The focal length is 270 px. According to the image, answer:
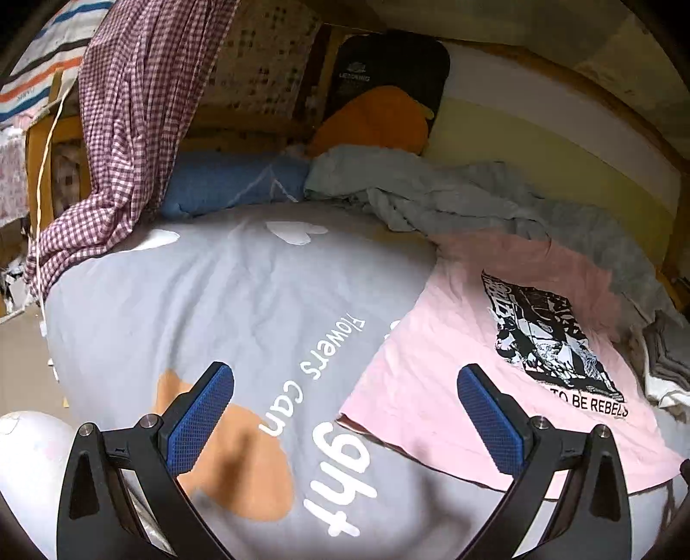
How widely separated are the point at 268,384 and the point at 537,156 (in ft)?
4.025

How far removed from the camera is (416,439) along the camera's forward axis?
15.4 centimetres

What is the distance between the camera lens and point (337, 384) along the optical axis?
0.619ft

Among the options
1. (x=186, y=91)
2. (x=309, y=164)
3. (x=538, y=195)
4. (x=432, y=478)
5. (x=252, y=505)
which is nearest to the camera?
(x=252, y=505)

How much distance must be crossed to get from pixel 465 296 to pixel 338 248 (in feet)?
0.703

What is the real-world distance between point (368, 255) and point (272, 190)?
0.319 metres

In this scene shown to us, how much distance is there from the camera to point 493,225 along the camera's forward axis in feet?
1.993

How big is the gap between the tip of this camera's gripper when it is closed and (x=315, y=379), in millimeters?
70

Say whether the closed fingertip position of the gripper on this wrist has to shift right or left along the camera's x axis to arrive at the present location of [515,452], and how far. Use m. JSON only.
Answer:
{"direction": "right", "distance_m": 0.051}

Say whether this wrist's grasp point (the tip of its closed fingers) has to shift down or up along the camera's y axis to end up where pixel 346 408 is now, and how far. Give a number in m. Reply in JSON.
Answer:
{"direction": "down", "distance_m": 0.045}

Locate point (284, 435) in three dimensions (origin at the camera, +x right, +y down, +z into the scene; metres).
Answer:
(-0.037, 0.093, 0.145)

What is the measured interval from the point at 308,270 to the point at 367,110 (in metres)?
0.862

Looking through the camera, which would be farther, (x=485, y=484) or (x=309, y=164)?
(x=309, y=164)

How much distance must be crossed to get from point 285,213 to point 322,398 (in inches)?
17.65

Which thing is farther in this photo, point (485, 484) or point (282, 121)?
point (282, 121)

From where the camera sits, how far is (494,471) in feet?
0.432

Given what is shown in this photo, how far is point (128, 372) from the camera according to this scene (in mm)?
142

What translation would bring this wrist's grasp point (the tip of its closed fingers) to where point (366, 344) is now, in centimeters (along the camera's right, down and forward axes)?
(2.1, 1.7, 10.7)

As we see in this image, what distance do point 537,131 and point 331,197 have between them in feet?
3.119

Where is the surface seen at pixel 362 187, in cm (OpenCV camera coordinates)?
(4.8, -26.1, 65.2)

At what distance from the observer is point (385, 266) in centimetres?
40.5

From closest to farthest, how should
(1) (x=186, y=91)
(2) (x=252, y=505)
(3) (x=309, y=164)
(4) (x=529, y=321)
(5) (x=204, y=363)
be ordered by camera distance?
1. (2) (x=252, y=505)
2. (5) (x=204, y=363)
3. (1) (x=186, y=91)
4. (4) (x=529, y=321)
5. (3) (x=309, y=164)

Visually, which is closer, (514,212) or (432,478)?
(432,478)

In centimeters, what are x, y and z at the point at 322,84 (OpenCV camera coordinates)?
(-10.1, -98.7, 100.5)

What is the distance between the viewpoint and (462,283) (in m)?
0.396

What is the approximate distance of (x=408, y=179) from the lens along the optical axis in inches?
26.81

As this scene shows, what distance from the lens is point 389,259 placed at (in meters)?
0.437
